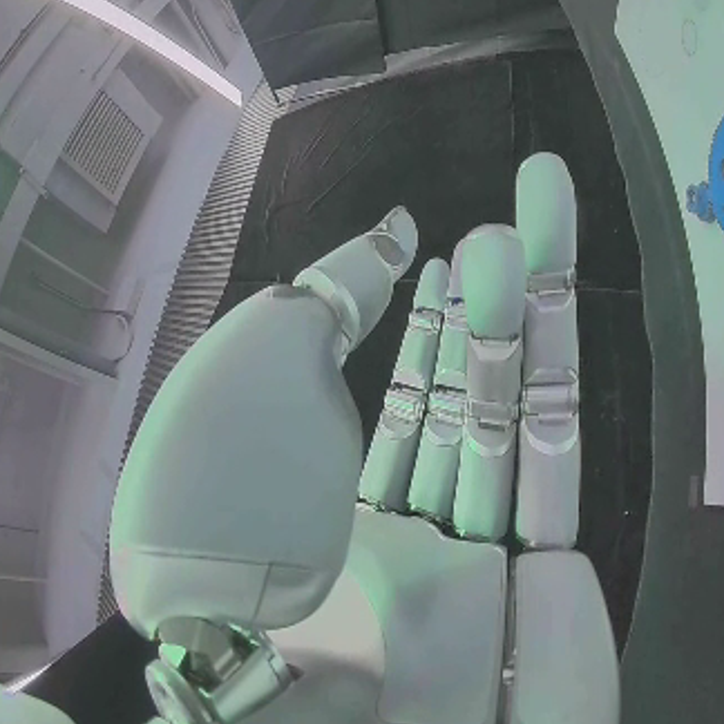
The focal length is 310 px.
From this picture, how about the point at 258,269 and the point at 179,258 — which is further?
the point at 179,258

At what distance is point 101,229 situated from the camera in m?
1.271

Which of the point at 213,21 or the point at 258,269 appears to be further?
the point at 213,21

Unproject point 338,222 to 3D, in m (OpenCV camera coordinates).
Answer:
(-0.072, -0.349, 0.909)

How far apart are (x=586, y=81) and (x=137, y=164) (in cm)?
221.2

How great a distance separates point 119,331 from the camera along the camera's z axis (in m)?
1.235

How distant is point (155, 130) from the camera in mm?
1430

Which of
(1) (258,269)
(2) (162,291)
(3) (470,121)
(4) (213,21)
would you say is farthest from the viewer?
(4) (213,21)

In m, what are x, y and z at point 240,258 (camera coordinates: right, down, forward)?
(-0.458, -0.311, 1.061)

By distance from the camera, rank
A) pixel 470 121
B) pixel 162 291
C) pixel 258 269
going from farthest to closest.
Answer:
pixel 162 291 → pixel 258 269 → pixel 470 121

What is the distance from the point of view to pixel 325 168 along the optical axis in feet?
3.303

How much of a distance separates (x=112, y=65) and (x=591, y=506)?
2.228 meters

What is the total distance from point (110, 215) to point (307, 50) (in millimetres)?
1318

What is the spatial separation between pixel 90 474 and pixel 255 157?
1.493 metres

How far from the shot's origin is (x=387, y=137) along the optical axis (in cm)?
93.1

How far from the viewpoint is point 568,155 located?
2.194 ft

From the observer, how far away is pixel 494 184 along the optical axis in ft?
2.422

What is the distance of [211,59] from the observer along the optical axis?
1787 mm

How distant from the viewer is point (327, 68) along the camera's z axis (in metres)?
1.053

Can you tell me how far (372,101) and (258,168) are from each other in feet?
1.804

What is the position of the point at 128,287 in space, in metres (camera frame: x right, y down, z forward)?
(-1.271, -0.310, 1.342)

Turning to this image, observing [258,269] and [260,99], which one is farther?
[260,99]

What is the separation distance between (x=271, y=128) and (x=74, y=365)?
137.0 cm
